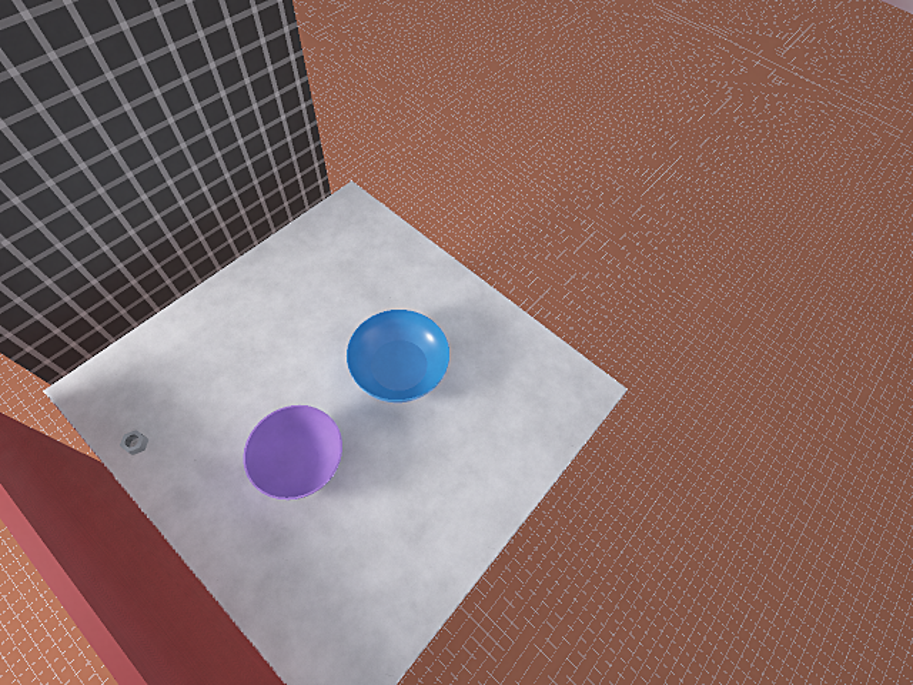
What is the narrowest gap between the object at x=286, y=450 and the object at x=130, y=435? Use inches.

7.2

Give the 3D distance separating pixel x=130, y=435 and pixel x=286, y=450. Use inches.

9.7

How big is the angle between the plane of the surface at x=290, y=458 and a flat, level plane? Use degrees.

1

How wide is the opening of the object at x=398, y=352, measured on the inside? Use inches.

6.9

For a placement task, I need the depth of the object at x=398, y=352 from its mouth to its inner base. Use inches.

1.9

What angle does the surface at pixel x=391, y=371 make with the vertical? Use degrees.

90

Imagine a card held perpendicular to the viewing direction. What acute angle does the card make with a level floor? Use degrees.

29

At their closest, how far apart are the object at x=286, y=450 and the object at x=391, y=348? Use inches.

2.7

